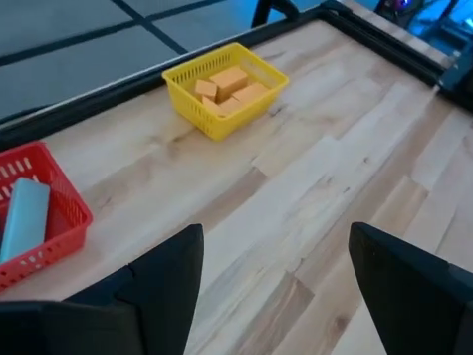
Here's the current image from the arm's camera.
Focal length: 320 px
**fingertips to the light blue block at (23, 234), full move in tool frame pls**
left: 21.6 centimeters, down: 9.0 centimeters, forward: 16.2 centimeters

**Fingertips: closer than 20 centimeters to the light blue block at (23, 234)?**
no

